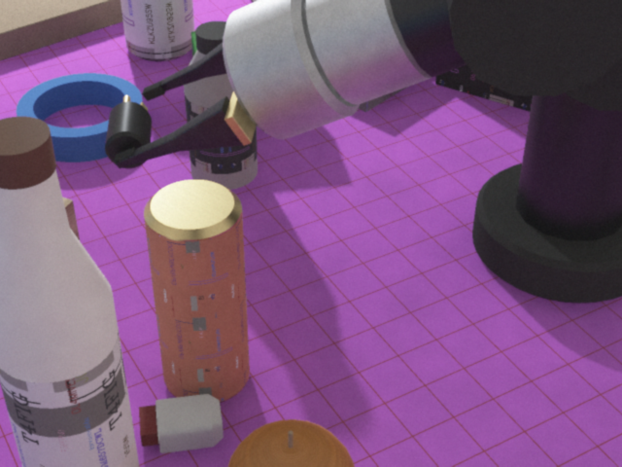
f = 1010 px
Query: Of the charger near [127, 128] and the can near [199, 288], which sits deeper in the scene?
a) the can
b) the charger
Result: b)
Query: which is nearer, point [505, 193] or the plug near [182, 423]
a) point [505, 193]
b) the plug near [182, 423]
Result: b)
Query: Check which of point [161, 178] and point [602, 314] is farther from the camera.
a) point [161, 178]
b) point [602, 314]
Result: a)
Query: How far does point [601, 237] lie from the point of view of this shot?
a) 68 cm
b) 33 cm
c) 16 cm
Result: a)
Query: Is point [163, 193] less than 90 cm away from where the picture was taken?
a) Yes
b) No
Result: a)
Query: How far from the camera would you say point [120, 380] is?
a) 31 cm
b) 50 cm
c) 81 cm
Result: b)
